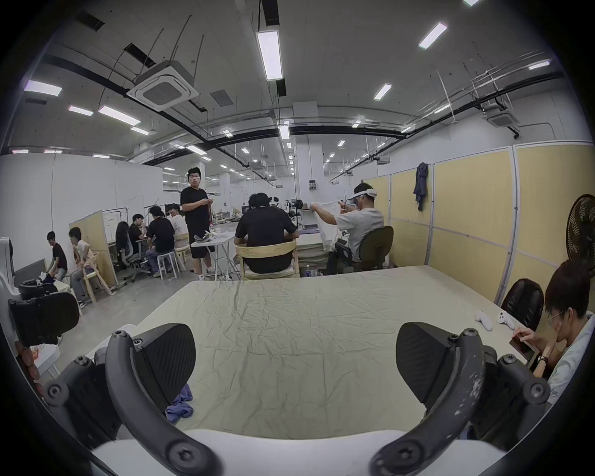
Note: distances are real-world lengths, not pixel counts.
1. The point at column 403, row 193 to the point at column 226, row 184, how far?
7.61 m
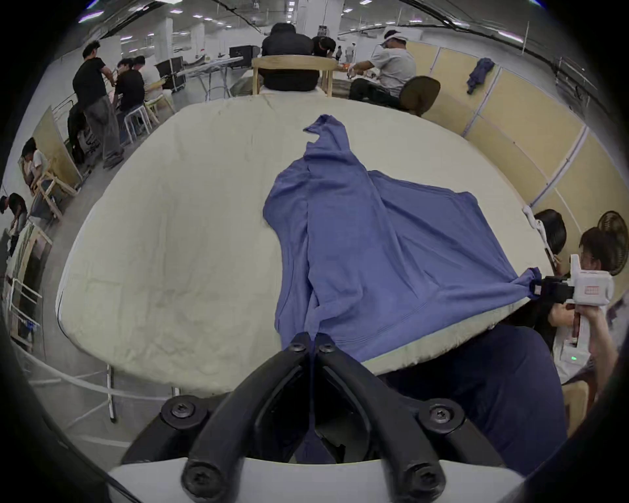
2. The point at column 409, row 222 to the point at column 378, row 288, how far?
0.16 m
